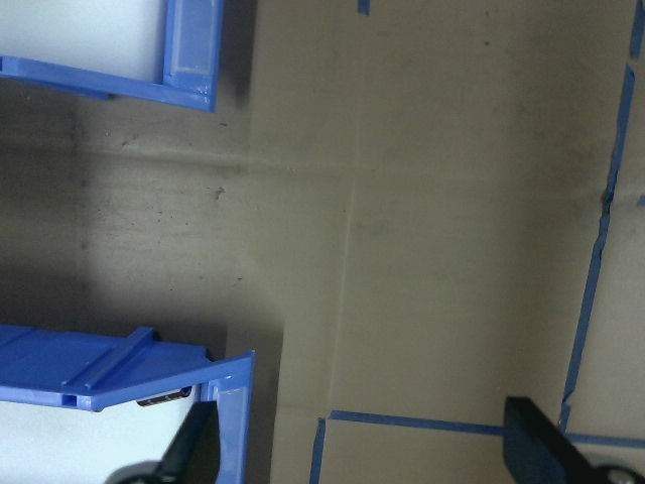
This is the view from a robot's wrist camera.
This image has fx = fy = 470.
Question: Point [334, 314] and point [170, 195]: distance? [centimeters]
Answer: 18.2

Question: Give the 3D distance separating point [441, 262] and point [353, 325]. [centimeters]
Answer: 9.9

Question: Between point [446, 100] and point [508, 136], what's the distance? [centimeters]
Answer: 6.2

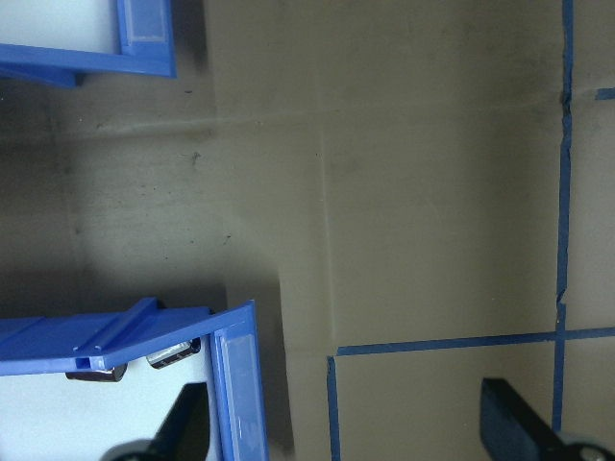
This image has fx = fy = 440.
Question: Point [518, 52] and point [103, 28]: distance? [centimeters]
Answer: 36.3

Question: Give the 3D distance separating point [567, 190] and point [573, 270]. [centimeters]
Answer: 7.9

Question: Between point [347, 78] and point [452, 332], what's the distance? [centimeters]
Answer: 26.7

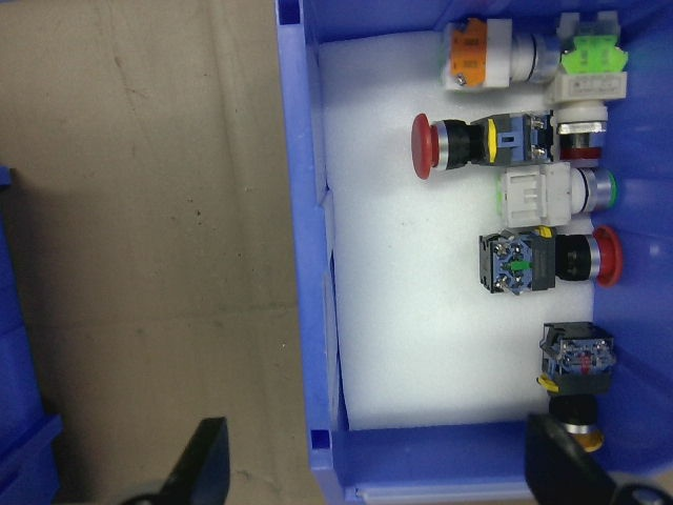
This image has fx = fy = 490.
Question: Point [505, 60] and point [478, 133]: distance? [centimeters]
Answer: 4.0

Question: Give the 3D distance separating point [263, 205] and point [293, 317]. [centimeters]
Answer: 8.0

Question: Between point [259, 331] and point [635, 438], what's the distance? [centimeters]
Answer: 23.8

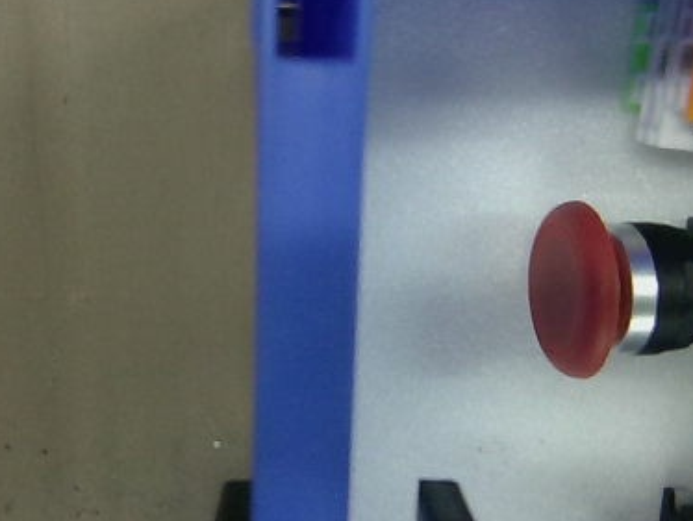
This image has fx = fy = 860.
Question: Point [314, 251] and point [210, 232]: distance? [centimeters]
Answer: 12.6

Question: Give the 3D distance separating point [62, 264] and point [163, 342]. [centimeters]
Answer: 3.3

Question: Between point [401, 356] and point [78, 316], what's the distance? [centimeters]
Answer: 8.3

